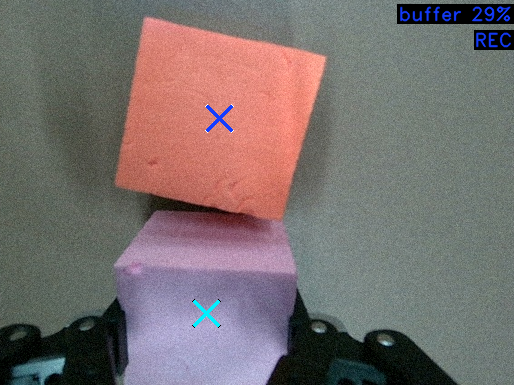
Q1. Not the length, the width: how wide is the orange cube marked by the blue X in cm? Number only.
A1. 6.1

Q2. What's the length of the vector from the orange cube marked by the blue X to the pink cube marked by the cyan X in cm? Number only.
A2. 6.8

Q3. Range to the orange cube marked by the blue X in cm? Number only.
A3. 11.9

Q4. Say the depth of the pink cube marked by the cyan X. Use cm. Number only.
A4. 12.1

